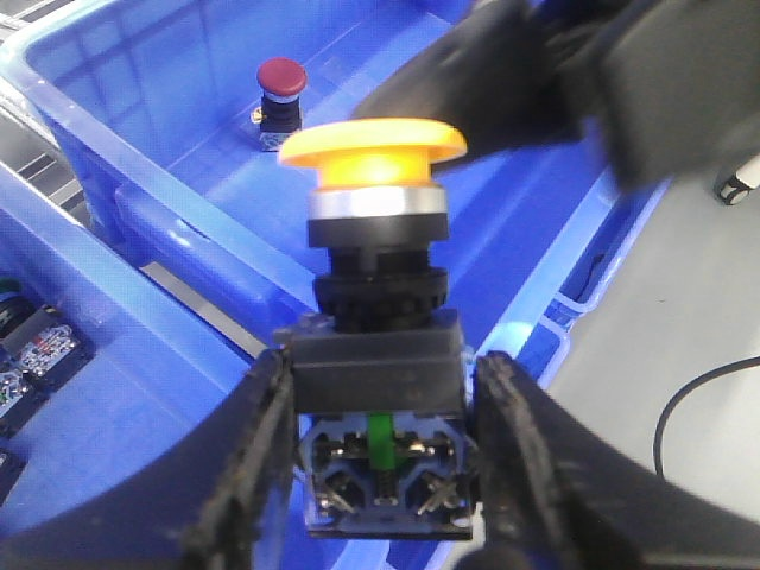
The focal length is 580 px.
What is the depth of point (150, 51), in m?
0.400
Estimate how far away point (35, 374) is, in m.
0.366
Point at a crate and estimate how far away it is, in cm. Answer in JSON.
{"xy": [144, 89], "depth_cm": 41.6}
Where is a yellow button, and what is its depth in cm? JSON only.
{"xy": [362, 153], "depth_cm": 10.8}
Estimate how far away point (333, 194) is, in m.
0.109
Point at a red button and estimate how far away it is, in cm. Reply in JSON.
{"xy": [280, 76], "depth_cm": 45.3}
